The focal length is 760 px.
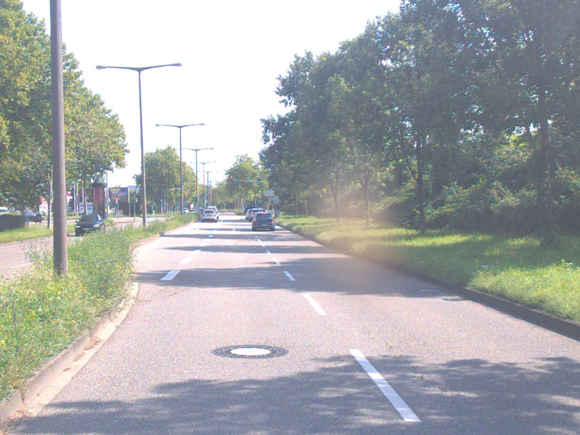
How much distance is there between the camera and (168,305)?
12309mm

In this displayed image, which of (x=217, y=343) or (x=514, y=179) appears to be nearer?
(x=217, y=343)

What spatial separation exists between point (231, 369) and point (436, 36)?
15.2 meters

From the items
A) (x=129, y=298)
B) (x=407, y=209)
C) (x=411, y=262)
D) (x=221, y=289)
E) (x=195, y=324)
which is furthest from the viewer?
(x=407, y=209)

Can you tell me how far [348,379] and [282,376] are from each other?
62cm

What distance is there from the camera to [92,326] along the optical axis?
8.81 metres

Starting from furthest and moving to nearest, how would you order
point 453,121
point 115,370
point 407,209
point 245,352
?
point 407,209, point 453,121, point 245,352, point 115,370

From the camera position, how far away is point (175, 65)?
153ft

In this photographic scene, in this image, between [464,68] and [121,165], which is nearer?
[464,68]

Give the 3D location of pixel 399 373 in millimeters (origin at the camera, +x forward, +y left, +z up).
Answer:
(7474, -1076, -1452)

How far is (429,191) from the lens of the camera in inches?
1757

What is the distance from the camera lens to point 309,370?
7.47 metres

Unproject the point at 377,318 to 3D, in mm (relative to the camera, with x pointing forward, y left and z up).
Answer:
(11164, -1284, -1403)

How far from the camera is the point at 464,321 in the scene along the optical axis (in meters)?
10.9

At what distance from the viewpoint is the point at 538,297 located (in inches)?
457

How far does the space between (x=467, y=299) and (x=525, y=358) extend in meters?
5.46

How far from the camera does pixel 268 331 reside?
31.4 feet

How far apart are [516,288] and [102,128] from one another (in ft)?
207

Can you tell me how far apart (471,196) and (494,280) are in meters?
24.7

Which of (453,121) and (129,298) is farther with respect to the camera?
(453,121)

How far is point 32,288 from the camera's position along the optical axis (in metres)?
9.58

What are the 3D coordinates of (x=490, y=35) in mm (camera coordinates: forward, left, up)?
(19078, -5016, 4342)

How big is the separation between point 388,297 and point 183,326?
196 inches
